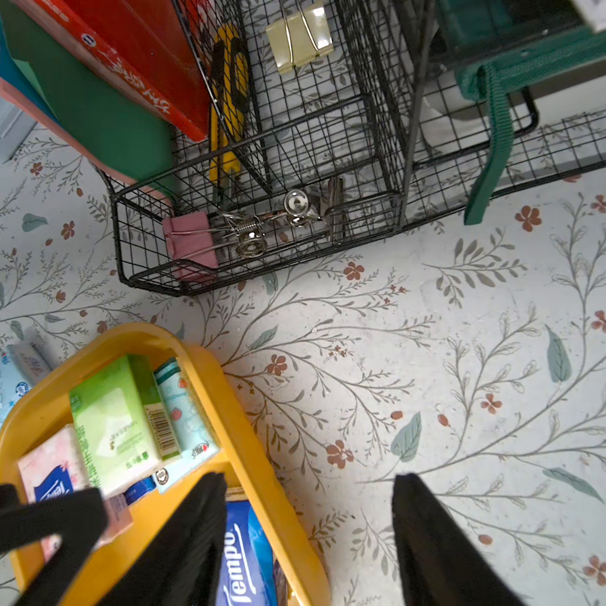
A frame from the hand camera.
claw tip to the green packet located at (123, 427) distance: 0.182 meters.
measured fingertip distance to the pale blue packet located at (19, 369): 0.326 meters.
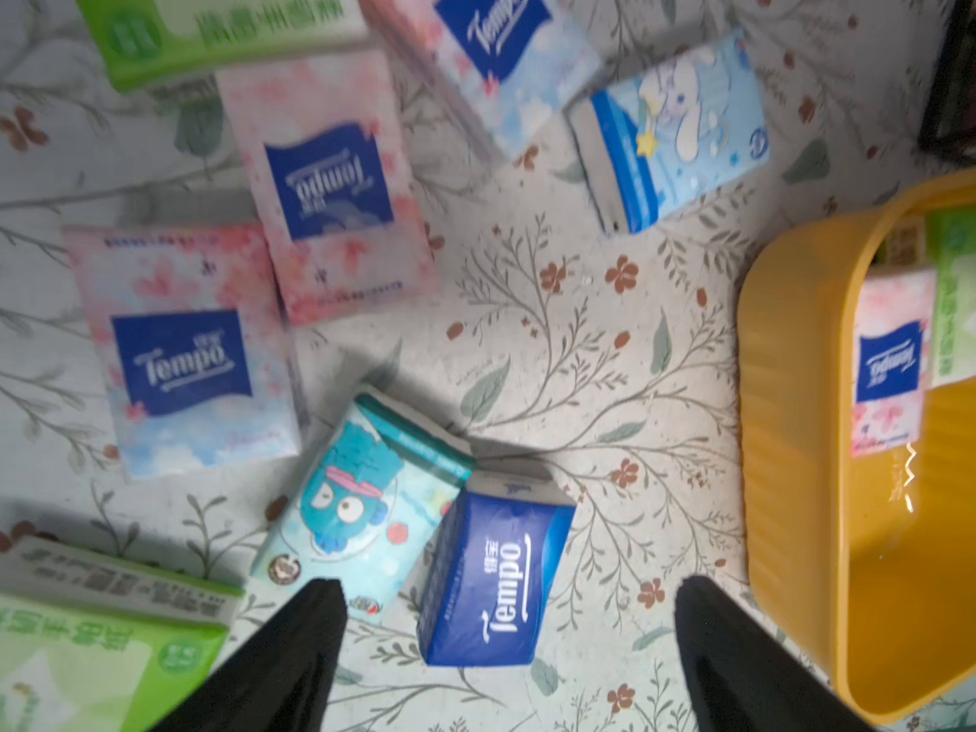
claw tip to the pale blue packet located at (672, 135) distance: 0.165 meters.
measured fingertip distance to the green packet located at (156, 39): 0.166 meters.
